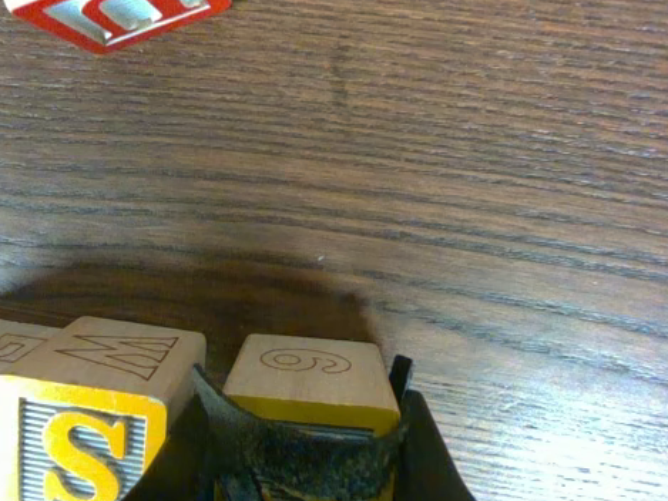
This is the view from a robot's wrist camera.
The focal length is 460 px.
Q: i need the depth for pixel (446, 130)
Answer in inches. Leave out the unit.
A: 4.0
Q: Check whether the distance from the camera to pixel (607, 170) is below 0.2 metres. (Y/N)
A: Y.
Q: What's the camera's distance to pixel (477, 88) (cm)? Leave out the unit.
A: 10.0
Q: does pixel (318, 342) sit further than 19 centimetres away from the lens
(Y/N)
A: N.
